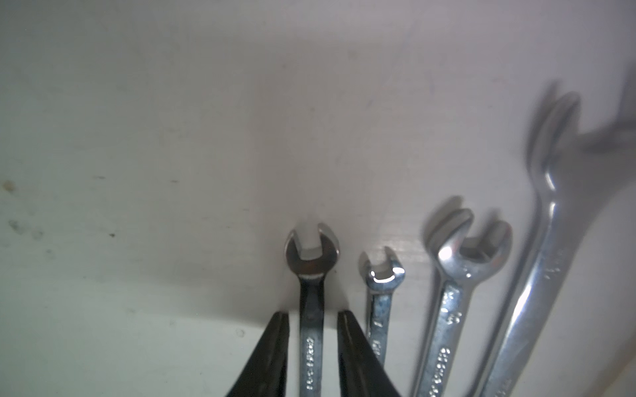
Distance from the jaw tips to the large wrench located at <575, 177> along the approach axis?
About 0.5 cm

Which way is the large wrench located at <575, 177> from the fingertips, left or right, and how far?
8.5 cm right

